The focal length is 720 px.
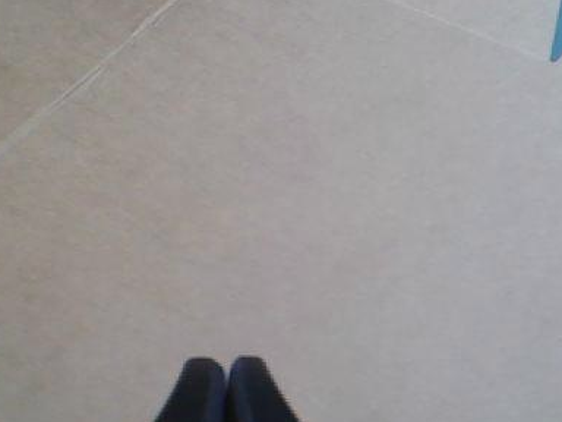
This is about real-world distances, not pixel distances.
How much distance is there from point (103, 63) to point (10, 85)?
0.047 meters

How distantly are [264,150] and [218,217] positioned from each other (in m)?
0.042

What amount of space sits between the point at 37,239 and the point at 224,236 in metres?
0.079

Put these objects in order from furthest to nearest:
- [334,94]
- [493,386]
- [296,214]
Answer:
[334,94] > [296,214] > [493,386]

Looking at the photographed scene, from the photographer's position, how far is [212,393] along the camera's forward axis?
0.335 ft

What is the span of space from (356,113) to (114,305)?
144 millimetres

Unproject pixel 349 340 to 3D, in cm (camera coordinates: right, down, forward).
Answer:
(2.5, 4.9, 27.6)

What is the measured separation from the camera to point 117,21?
38.0cm

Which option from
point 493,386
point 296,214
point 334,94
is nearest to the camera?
point 493,386

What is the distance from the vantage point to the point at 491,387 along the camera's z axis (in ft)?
0.877

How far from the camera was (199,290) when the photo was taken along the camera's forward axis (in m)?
0.285

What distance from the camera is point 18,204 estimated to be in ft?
1.010

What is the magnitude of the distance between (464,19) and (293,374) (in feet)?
0.704

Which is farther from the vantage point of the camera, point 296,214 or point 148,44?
point 148,44

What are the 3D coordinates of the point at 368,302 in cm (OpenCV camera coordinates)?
(3.4, 3.6, 28.5)

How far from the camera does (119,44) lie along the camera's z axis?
36.9 cm

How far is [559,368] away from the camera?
273 millimetres

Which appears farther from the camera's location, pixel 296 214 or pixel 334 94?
pixel 334 94

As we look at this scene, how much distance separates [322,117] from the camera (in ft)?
1.120

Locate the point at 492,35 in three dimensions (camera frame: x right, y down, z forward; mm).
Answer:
(105, -87, 376)

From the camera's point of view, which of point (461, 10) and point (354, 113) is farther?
point (461, 10)

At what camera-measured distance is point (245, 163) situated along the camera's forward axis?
324 millimetres

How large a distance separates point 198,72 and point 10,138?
0.096 metres
